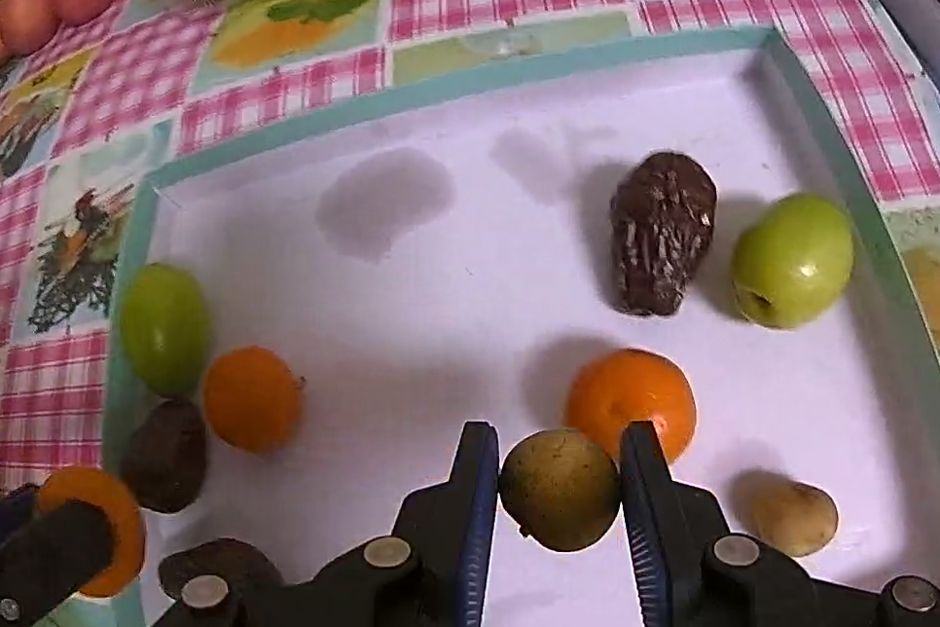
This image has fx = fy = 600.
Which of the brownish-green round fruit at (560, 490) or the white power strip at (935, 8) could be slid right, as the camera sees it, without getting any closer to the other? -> the white power strip
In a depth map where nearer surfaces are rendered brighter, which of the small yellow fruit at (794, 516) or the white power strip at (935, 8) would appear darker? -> the white power strip
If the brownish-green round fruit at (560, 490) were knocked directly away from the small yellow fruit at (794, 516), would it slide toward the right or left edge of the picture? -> left
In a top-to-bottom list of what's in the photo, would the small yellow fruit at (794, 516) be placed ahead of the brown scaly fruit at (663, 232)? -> no
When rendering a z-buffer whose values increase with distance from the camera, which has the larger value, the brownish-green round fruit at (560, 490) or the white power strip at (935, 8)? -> the white power strip
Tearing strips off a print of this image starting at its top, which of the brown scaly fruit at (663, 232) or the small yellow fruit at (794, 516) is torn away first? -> the brown scaly fruit
